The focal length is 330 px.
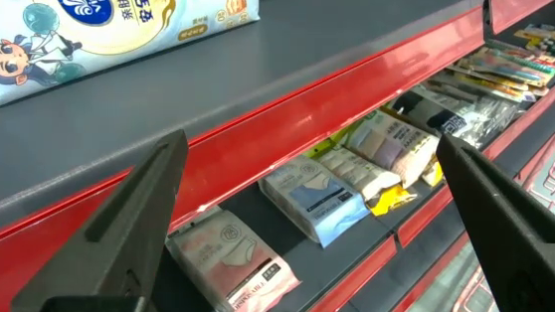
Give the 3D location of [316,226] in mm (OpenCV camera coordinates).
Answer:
(69, 123, 565)

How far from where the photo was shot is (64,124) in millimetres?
188

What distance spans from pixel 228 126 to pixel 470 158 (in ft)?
0.41

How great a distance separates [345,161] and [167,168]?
605 millimetres

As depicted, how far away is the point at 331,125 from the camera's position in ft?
0.78

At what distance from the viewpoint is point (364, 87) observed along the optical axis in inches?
9.72

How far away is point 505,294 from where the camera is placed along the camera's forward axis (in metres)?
0.09

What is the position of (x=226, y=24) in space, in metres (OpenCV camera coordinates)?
(-0.041, -0.107, 0.268)

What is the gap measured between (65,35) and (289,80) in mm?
138

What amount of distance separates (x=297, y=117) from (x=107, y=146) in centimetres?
11.2

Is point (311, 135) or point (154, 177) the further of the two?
point (311, 135)

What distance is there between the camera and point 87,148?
0.560ft

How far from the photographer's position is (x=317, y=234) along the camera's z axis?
565mm

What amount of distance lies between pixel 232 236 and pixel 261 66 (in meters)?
0.40

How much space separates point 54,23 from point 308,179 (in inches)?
19.86

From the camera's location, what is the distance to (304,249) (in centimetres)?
58.2

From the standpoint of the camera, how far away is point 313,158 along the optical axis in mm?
705

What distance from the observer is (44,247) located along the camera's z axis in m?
0.15

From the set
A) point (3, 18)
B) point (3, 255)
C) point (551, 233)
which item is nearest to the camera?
point (551, 233)

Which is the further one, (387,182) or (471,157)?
(387,182)

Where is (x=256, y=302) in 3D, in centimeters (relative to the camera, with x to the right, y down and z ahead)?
(-3.1, 22.0, 48.7)

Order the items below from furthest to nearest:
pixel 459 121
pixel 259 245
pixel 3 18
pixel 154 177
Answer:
pixel 459 121 → pixel 259 245 → pixel 3 18 → pixel 154 177

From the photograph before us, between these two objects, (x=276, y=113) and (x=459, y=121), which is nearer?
(x=276, y=113)
